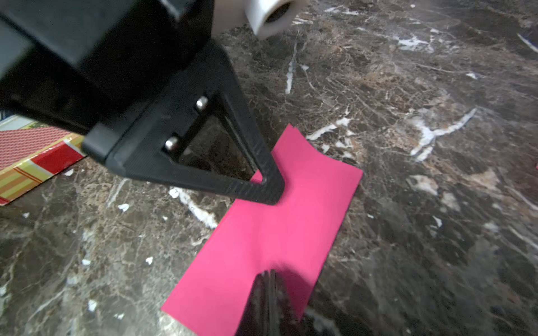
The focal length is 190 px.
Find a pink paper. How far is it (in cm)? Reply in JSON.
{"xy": [281, 237], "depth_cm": 11.0}
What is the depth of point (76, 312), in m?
0.103
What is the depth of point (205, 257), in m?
0.108
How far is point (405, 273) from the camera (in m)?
0.097
